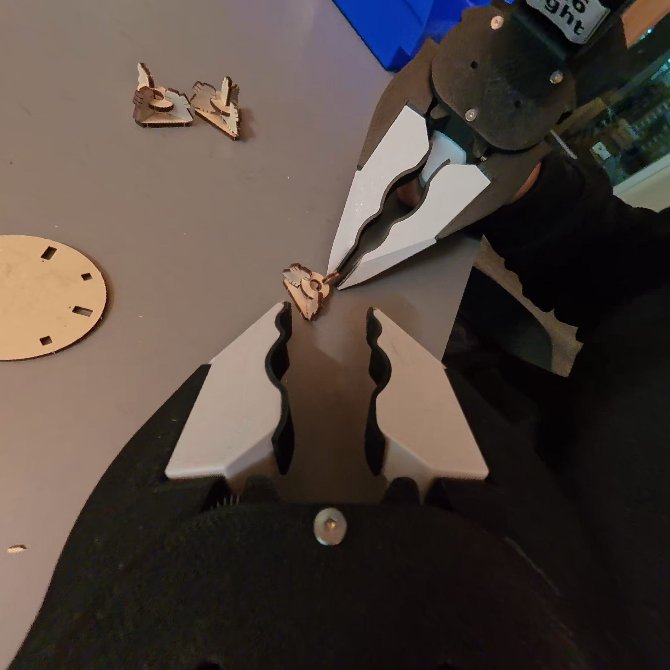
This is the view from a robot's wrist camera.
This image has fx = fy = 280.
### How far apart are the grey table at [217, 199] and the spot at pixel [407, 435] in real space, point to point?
They're about 16.7 cm apart.

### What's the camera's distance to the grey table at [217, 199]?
About 16.6 cm.

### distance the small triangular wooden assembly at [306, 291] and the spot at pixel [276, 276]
Around 2.1 cm.

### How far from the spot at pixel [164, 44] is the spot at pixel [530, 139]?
The distance is about 23.6 cm.

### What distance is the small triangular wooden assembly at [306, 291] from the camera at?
About 16.3 cm.

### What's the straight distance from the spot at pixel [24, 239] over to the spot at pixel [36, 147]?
5.2 cm

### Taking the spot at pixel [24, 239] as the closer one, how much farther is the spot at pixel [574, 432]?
My estimate is 4.9 cm.

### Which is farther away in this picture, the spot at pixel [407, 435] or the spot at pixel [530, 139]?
The spot at pixel [530, 139], by depth.

